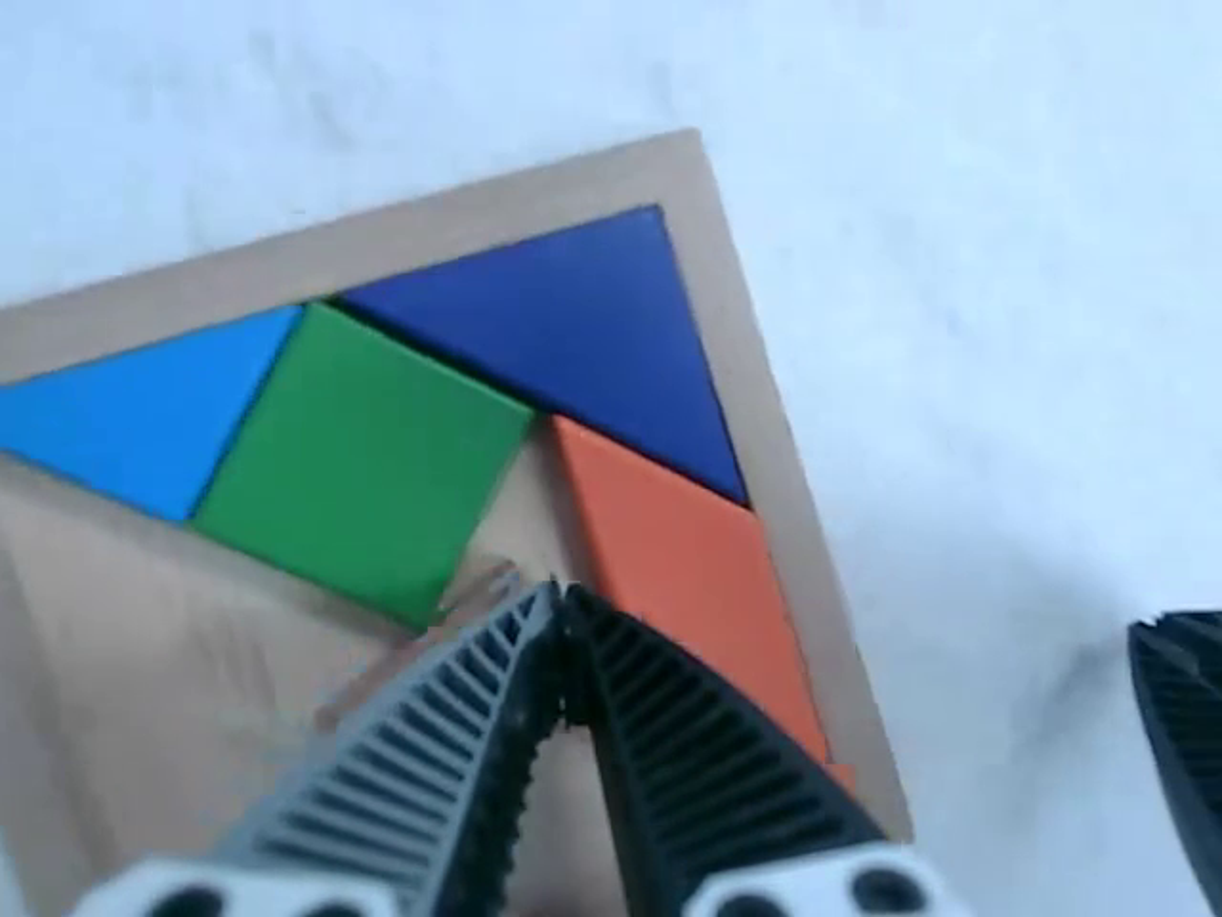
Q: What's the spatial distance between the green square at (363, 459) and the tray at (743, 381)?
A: Looks like 2.3 inches.
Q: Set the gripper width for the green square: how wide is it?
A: 1.4 inches, roughly.
